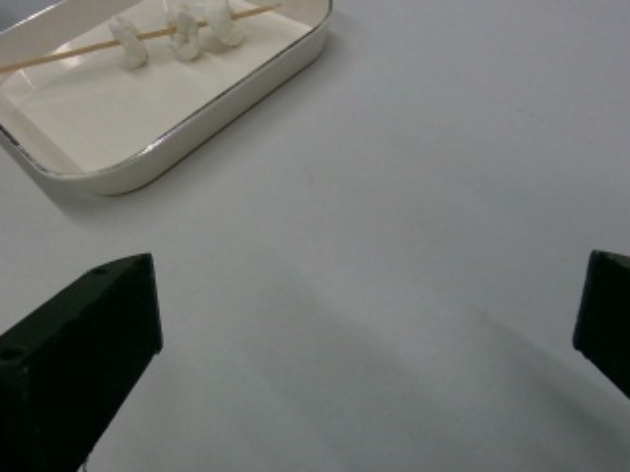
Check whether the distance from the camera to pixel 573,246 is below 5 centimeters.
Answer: Nope
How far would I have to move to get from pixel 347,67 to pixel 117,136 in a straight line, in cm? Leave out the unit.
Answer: 11
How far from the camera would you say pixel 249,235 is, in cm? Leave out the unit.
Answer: 15
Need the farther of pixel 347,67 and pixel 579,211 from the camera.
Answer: pixel 347,67
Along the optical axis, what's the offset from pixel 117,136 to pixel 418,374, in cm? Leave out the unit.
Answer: -8
